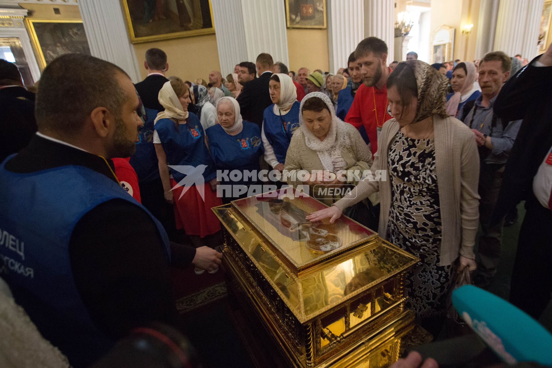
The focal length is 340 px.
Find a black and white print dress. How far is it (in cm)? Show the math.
Pixel: (417, 222)
Edges: (399, 130), (430, 316)
Apparent span = sqrt((430 - 399)**2 + (316 - 130)**2) = 189 px
Actual span ~ 86.8 cm
Distance from the camera = focal length * actual span / apparent span = 340 * 86.8 / 189 = 156.1 cm
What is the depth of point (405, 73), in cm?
136.3
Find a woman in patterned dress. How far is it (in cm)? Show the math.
Pixel: (424, 188)
Edges: (413, 60), (435, 333)
Apparent span = sqrt((435 - 413)**2 + (333 - 60)**2) = 274 px
Actual span ~ 121.2 cm
Distance from the camera = focal length * actual span / apparent span = 340 * 121.2 / 274 = 150.4 cm
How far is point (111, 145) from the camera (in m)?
1.130
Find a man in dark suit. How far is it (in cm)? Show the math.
Pixel: (154, 107)
Edges: (151, 49), (170, 238)
Apparent span = sqrt((170 - 151)**2 + (238 - 49)**2) = 190 px
Actual span ~ 167.1 cm
Distance from the camera = focal length * actual span / apparent span = 340 * 167.1 / 190 = 299.0 cm
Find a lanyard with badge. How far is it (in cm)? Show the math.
Pixel: (376, 111)
Edges: (372, 86), (379, 141)
Apparent span = sqrt((379 - 372)**2 + (141 - 86)**2) = 55 px
Actual span ~ 36.0 cm
Distance from the camera = focal length * actual span / apparent span = 340 * 36.0 / 55 = 222.5 cm
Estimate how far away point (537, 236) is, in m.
1.445
